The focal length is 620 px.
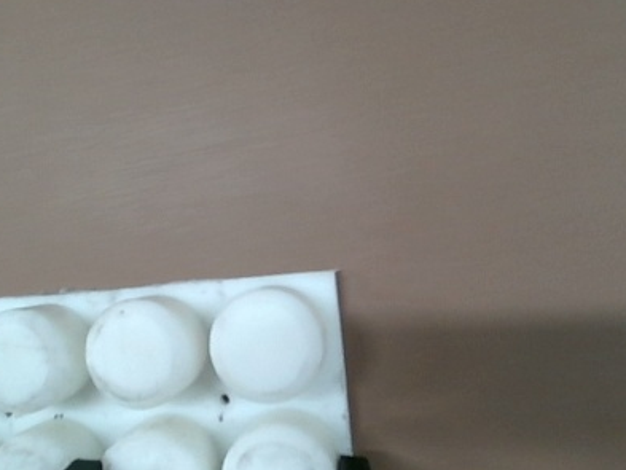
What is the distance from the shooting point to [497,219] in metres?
0.163

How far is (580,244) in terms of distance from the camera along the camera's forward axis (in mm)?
161

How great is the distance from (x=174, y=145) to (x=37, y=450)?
89mm

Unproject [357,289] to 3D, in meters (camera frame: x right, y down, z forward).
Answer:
(0.012, 0.015, 0.166)

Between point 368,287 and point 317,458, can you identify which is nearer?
point 317,458

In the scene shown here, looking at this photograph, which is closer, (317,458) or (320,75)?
(317,458)

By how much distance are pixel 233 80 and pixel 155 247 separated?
0.052m

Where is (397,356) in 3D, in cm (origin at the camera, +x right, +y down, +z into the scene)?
(2.2, 3.2, 16.4)

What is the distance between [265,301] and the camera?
146 millimetres

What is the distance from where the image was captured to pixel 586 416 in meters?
0.159

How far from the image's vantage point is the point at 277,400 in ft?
0.487

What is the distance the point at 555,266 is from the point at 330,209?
0.059 m

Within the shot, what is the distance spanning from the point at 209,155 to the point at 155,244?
0.097 ft

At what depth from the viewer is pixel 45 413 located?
16.4cm

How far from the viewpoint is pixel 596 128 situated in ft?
0.530

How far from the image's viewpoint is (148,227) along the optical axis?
0.567 ft

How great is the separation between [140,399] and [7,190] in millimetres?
79

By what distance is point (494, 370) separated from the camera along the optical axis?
0.531 ft

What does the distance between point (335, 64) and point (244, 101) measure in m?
0.026

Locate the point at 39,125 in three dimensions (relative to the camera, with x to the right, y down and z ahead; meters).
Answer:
(-0.081, -0.033, 0.177)
